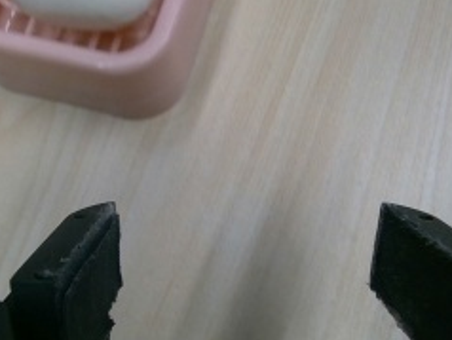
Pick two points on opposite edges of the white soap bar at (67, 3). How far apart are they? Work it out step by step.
Physical size ≈ 4.3 cm
Edges: (19, 3), (149, 3)
Apparent size = 149 - 19 = 130 px
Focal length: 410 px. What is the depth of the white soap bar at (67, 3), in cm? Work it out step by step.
Depth = focal length × physical size / apparent size = 410 × 4.3 / 130 = 13.6 cm
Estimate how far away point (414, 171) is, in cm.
15.7
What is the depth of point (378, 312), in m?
0.146
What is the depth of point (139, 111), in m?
0.158
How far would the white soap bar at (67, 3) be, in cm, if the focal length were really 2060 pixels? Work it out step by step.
Depth = focal length × physical size / apparent size = 2060 × 4.3 / 130 = 68.1 cm
